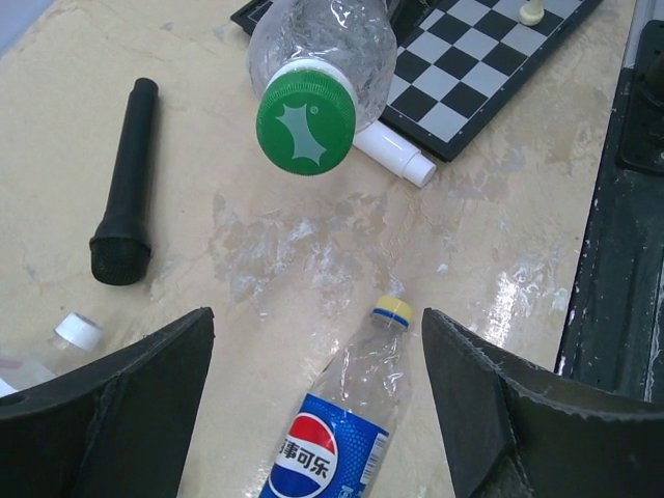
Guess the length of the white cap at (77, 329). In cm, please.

2.9 centimeters

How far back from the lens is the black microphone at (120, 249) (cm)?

33.9 centimeters

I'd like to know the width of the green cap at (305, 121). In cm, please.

2.9 centimeters

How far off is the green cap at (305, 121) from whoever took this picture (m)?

0.115 meters

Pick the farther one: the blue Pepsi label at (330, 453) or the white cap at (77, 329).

The white cap

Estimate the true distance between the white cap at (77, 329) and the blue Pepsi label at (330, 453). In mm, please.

210 millimeters

